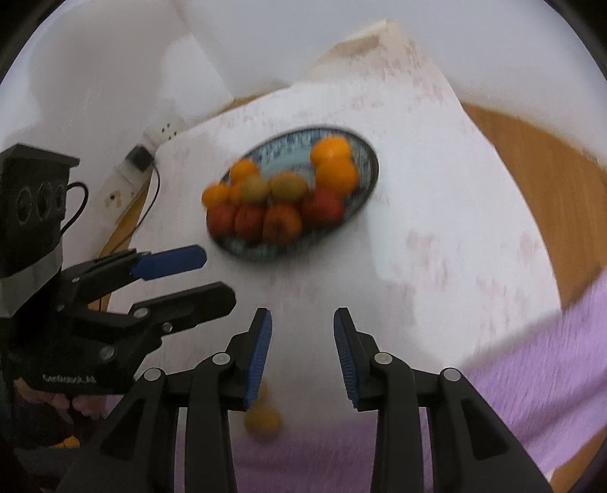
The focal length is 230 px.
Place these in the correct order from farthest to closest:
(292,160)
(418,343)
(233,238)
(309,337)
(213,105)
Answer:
(213,105) > (292,160) > (233,238) > (309,337) > (418,343)

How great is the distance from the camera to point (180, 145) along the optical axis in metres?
0.359

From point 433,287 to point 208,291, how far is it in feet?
0.438

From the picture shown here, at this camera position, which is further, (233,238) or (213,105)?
(213,105)

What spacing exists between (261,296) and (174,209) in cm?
21.8

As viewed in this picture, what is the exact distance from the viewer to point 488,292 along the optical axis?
0.119m

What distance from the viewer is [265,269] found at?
0.187 m

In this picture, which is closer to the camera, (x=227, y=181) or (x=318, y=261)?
(x=318, y=261)

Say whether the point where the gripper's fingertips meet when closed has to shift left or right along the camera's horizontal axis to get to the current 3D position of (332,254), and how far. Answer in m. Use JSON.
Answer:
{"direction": "right", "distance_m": 0.020}

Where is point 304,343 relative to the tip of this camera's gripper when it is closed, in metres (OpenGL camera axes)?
(0.000, -0.020, -0.018)

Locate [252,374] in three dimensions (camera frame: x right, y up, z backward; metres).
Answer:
(-0.016, -0.036, -0.065)

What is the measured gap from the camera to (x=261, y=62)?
1.132 ft

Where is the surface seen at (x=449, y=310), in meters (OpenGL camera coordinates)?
(0.093, -0.033, -0.125)

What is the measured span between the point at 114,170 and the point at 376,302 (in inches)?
20.76

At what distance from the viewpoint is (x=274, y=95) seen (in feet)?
1.175

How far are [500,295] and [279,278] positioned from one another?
0.540 ft

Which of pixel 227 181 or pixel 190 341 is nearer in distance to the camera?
pixel 190 341

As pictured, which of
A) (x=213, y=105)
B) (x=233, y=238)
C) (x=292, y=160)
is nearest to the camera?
(x=233, y=238)

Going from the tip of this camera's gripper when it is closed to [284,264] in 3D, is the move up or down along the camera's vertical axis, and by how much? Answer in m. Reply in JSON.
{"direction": "up", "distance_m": 0.031}

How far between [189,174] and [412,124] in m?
0.334

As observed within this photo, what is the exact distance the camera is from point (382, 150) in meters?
0.215

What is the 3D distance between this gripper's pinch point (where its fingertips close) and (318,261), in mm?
58

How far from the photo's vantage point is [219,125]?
35.0cm

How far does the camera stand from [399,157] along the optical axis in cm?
20.3

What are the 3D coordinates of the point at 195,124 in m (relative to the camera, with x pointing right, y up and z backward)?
(-0.260, 0.319, -0.447)

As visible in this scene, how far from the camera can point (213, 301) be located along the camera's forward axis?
0.324 feet
